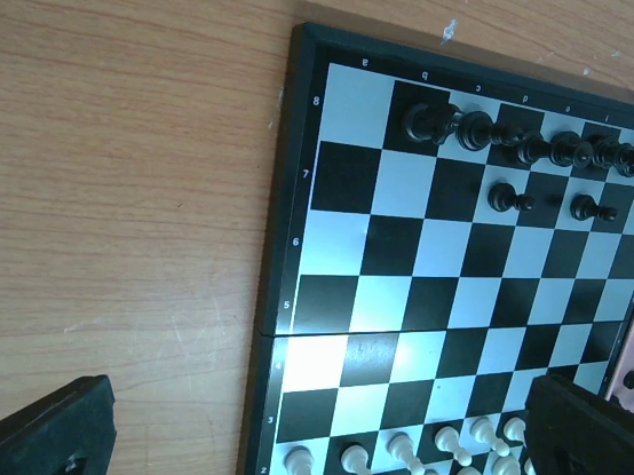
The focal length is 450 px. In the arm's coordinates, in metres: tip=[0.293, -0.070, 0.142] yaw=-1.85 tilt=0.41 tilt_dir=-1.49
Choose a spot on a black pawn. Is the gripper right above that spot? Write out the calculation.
Black pawn: pixel (502, 197)
Where the gripper would land: (216, 241)
Offset right in the picture ≈ 0.147 m
Offset up in the picture ≈ 0.015 m
Picture right, in the arm's axes = (cos(yaw), sin(yaw)) = (cos(-1.85), sin(-1.85)) = (-0.276, -0.961)
Picture up, in the arm's axes = (-sin(yaw), cos(yaw)) = (0.961, -0.276)
Move = offset right × picture right + offset up × picture up = 0.147 × (-0.276, -0.961) + 0.015 × (0.961, -0.276) = (-0.026, -0.145) m
Goal = tip + move = (0.293, -0.070) + (-0.026, -0.145) = (0.267, -0.215) m
Distance to move = √((-0.026)² + (-0.145)²) = 0.147 m
Lined up (within 0.02 m)? 0.147 ≥ 0.02, so no
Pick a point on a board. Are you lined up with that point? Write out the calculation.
Board: pixel (417, 306)
Where the gripper would land: (216, 241)
Offset right in the picture ≈ 0.103 m
Offset up in the picture ≈ -0.044 m
Picture right, in the arm's axes = (cos(yaw), sin(yaw)) = (cos(-1.85), sin(-1.85)) = (-0.276, -0.961)
Picture up, in the arm's axes = (-sin(yaw), cos(yaw)) = (0.961, -0.276)
Move = offset right × picture right + offset up × picture up = 0.103 × (-0.276, -0.961) + (-0.044) × (0.961, -0.276) = (-0.071, -0.087) m
Goal = tip + move = (0.293, -0.070) + (-0.071, -0.087) = (0.222, -0.157) m
Distance to move = √((-0.071)² + (-0.087)²) = 0.112 m
Lined up (within 0.02 m)? 0.112 ≥ 0.02, so no
